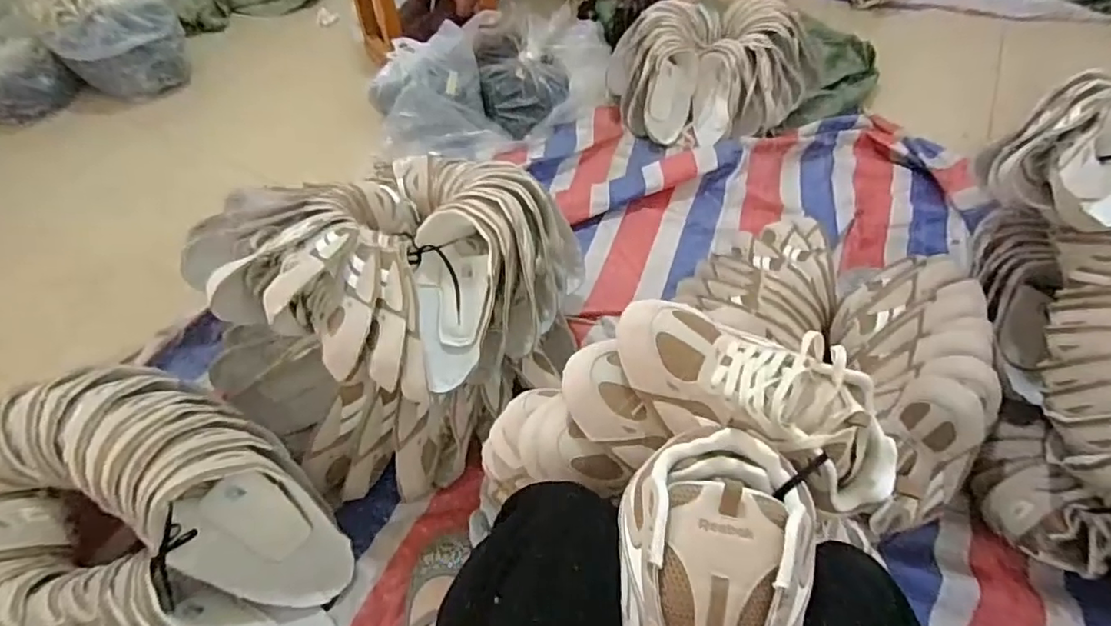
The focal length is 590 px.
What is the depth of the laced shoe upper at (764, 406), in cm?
51.4
